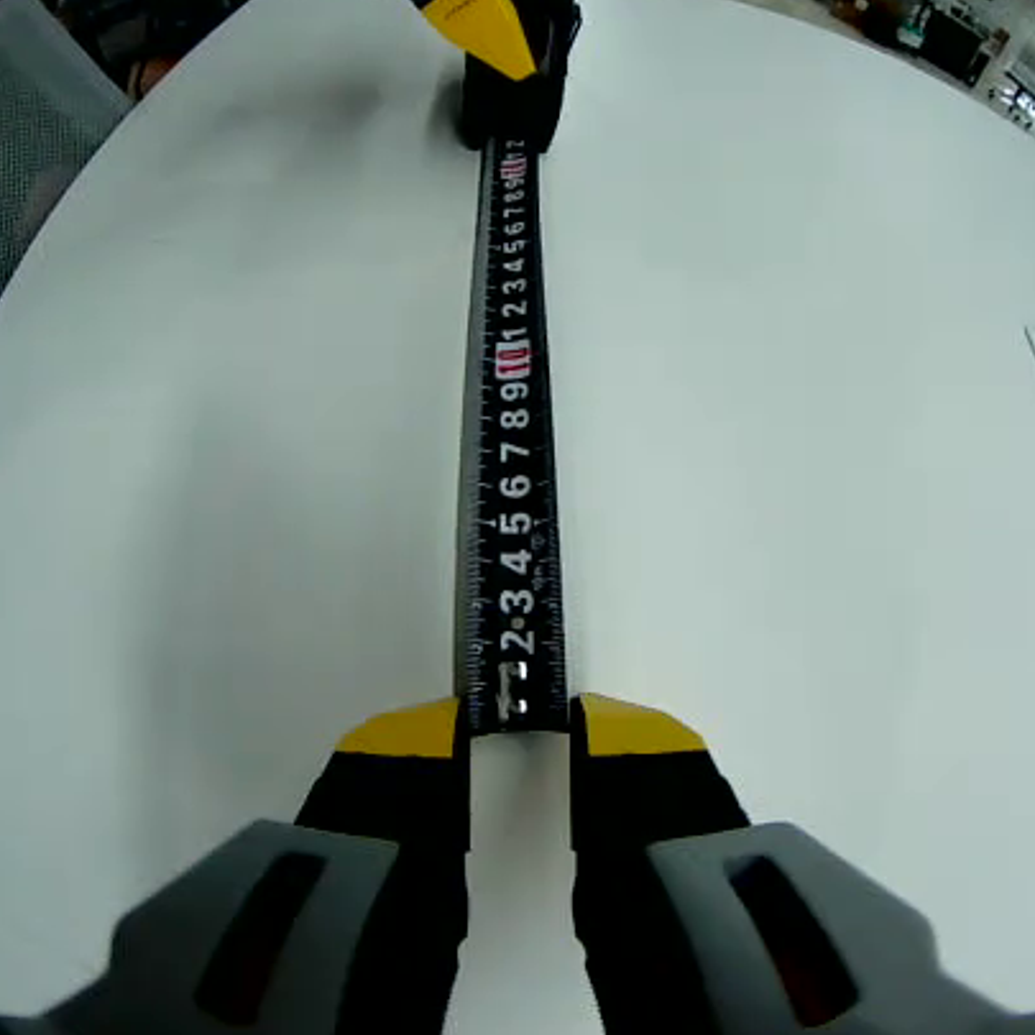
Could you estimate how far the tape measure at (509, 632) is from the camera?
122 millimeters

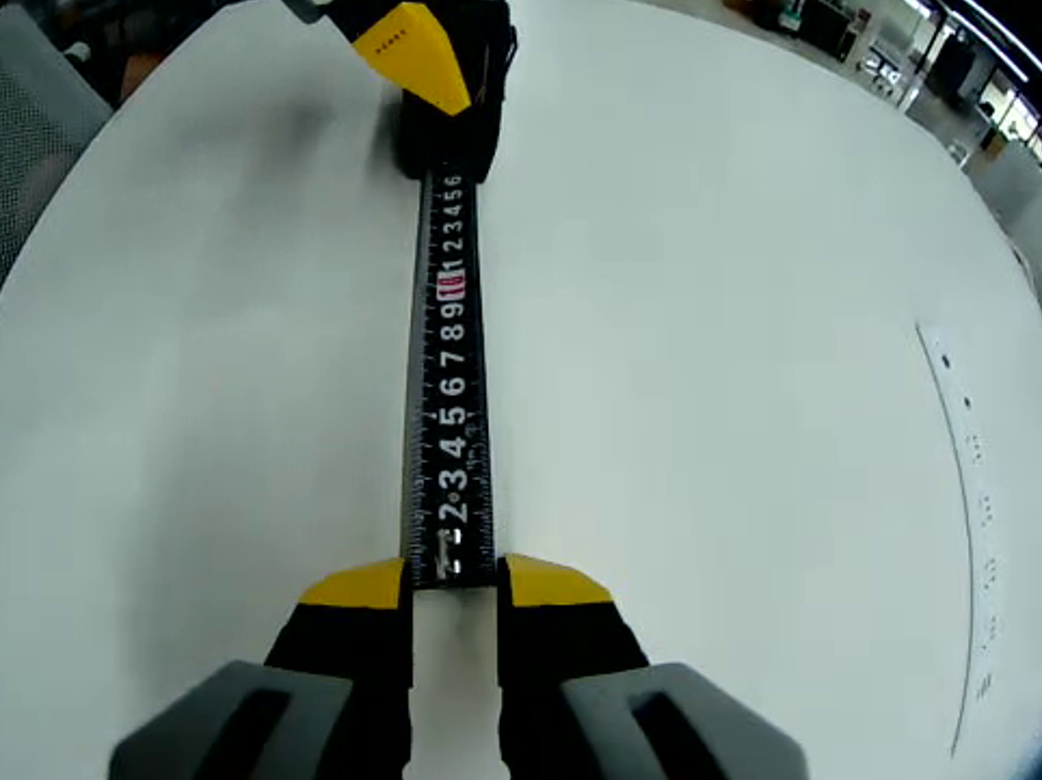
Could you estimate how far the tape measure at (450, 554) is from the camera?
115 millimeters

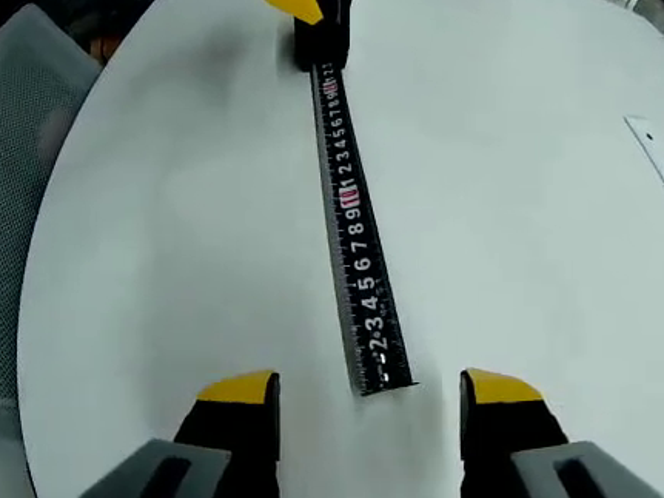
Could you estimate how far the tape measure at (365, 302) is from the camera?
147 millimeters

